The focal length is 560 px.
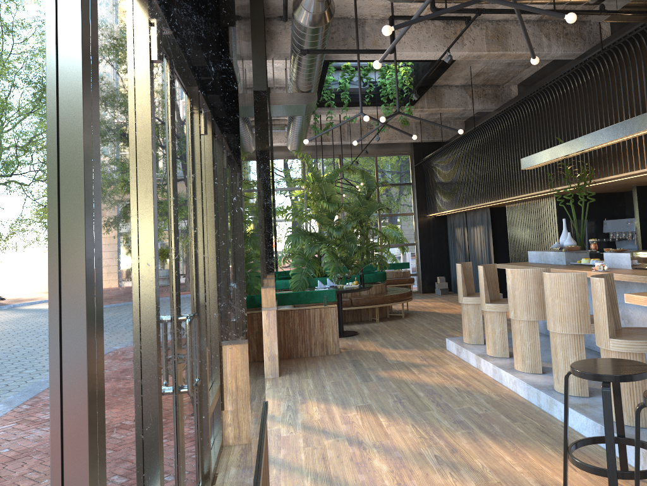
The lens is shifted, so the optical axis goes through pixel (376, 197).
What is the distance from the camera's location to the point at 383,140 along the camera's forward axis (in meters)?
14.3

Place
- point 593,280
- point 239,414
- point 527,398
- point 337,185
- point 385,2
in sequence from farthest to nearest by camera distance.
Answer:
point 337,185, point 385,2, point 527,398, point 593,280, point 239,414

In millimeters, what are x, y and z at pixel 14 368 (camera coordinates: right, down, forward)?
(-729, 343, 1130)

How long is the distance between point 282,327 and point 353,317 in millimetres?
3180

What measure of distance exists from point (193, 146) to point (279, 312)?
6076 mm

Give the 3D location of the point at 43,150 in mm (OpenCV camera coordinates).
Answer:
(-781, -112, 1315)

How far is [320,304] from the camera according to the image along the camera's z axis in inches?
385

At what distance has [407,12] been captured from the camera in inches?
293

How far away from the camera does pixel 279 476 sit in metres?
3.57

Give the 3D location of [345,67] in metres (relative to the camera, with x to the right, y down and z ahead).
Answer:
(-0.59, -2.40, 10.32)

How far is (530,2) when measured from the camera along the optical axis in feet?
16.7

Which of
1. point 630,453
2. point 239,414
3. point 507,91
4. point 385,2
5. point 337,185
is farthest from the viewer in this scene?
point 337,185

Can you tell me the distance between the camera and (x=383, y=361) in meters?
6.78

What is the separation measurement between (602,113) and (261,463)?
622 cm

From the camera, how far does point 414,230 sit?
49.6 ft

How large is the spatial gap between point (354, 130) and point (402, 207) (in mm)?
2520

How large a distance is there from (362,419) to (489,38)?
17.8 feet

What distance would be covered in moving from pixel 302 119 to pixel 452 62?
259 cm

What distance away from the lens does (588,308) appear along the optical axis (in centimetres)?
439

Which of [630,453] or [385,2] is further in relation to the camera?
[385,2]

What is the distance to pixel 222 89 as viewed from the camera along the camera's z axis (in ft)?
5.08

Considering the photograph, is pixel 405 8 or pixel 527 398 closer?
pixel 527 398

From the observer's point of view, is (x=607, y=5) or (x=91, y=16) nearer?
(x=91, y=16)
